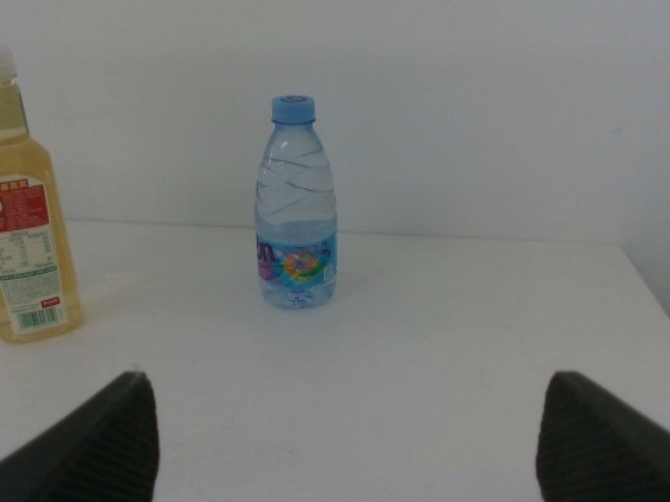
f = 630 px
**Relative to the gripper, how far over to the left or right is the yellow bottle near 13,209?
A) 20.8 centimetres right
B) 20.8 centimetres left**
B)

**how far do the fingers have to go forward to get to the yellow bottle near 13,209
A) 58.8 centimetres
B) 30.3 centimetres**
B)

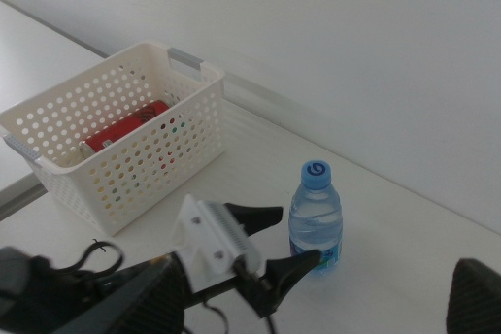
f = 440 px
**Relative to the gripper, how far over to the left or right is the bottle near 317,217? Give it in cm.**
1.8 centimetres right

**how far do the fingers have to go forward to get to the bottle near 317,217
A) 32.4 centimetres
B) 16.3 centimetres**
A)

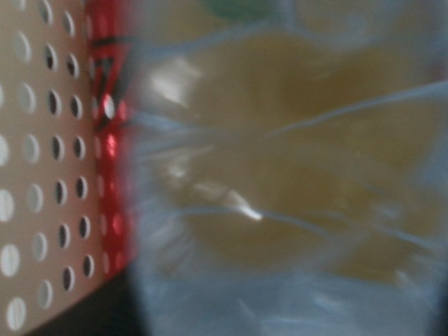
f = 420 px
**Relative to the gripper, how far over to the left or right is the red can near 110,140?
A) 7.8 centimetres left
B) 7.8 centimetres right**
A)

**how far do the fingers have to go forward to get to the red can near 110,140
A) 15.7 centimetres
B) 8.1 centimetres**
B)

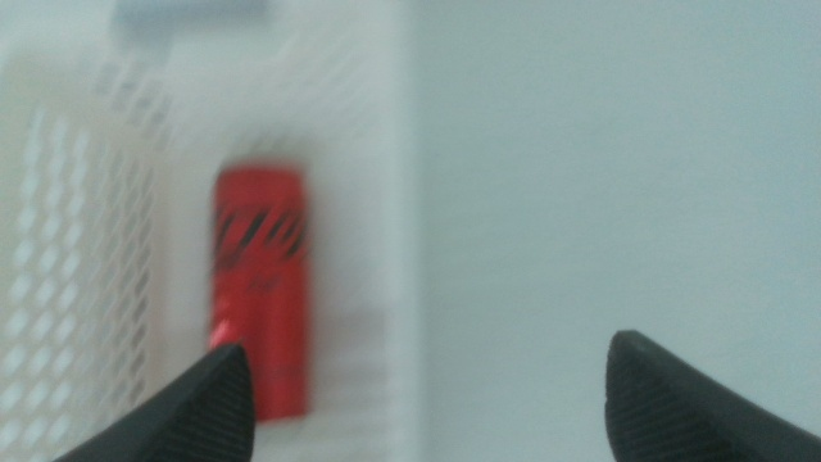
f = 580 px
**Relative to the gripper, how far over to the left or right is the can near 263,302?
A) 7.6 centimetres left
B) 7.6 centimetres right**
A)

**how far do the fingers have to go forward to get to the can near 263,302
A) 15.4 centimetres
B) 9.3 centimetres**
A)

